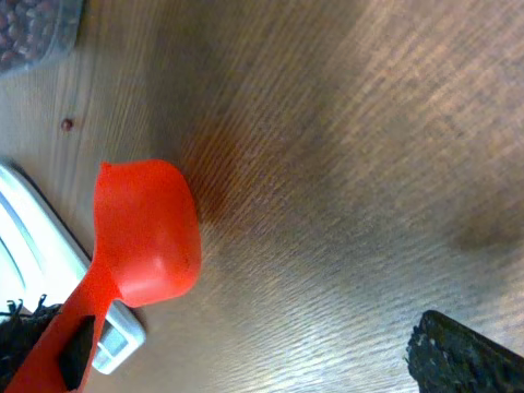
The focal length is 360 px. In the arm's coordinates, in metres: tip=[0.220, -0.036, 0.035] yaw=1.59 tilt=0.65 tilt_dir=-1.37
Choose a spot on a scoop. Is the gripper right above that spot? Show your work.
Scoop: at (143, 272)
Where the gripper would land: (327, 240)
Gap right in the picture ≈ -0.053 m
Gap up in the picture ≈ -0.015 m
Picture right, in the arm's axes = (cos(yaw), sin(yaw)) = (cos(1.59), sin(1.59)) = (-0.019, 1.000)
Picture up, in the arm's axes = (-sin(yaw), cos(yaw)) = (-1.000, -0.019)
Move = gap right × picture right + gap up × picture up = -0.053 × (-0.019, 1.000) + (-0.015) × (-1.000, -0.019) = (0.016, -0.053) m
New position = tip + move = (0.220, -0.036) + (0.016, -0.053) = (0.236, -0.089) m
Distance to move = √(0.016² + (-0.053)²) = 0.055 m
Lined up (within 0.02 m)? 0.055 ≥ 0.02, so no
